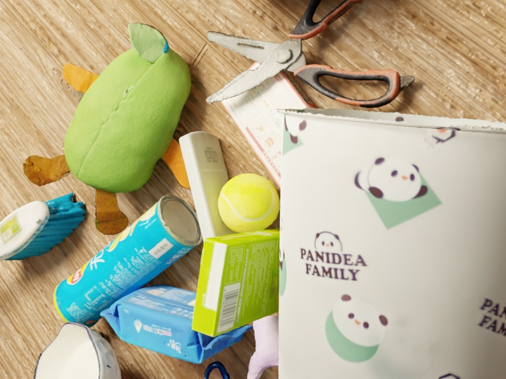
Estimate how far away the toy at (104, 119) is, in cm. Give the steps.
Edge pixels: (128, 24), (127, 226)
True size across the view ~ 24.3 cm
Size in the image = sqrt((128 - 127)**2 + (226 - 24)**2) = 202 px
Focal length ~ 600 px
Depth = focal length * true size / size in the image = 600 * 24.3 / 202 = 72.2 cm
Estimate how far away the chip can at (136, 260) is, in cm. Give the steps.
Edge pixels: (59, 315), (192, 209)
True size across the view ~ 20.8 cm
Size in the image = sqrt((192 - 59)**2 + (315 - 209)**2) = 170 px
Depth = focal length * true size / size in the image = 600 * 20.8 / 170 = 73.4 cm
